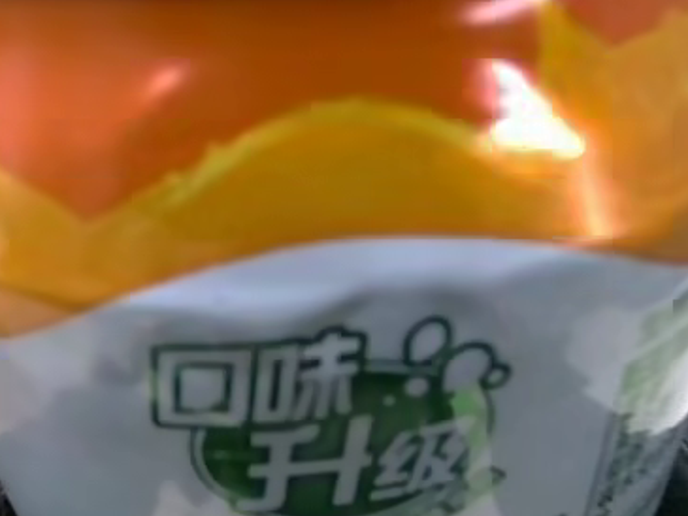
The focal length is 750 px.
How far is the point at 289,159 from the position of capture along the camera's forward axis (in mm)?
47

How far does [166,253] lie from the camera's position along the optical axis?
1.87 inches

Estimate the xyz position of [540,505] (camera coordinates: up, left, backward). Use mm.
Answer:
(-18, -14, -55)

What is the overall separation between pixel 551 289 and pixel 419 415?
0.012 m

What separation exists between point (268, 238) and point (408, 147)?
0.010 metres

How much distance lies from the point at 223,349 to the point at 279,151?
1.3 cm

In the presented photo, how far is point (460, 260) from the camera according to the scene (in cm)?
4.8

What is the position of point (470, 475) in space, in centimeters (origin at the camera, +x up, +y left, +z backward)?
(-1.5, -0.9, -5.3)

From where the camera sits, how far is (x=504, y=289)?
4.8 centimetres

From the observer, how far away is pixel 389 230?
0.155ft

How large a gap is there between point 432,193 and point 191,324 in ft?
0.056

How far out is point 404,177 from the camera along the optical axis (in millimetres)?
48

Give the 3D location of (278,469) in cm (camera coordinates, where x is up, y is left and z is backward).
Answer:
(-1.5, 0.5, -5.0)

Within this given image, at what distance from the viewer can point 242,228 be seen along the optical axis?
0.047 meters

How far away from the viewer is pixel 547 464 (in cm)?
5.4

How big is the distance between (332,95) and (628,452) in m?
0.035

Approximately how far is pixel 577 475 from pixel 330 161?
30 mm

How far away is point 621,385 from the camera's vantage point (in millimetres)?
55
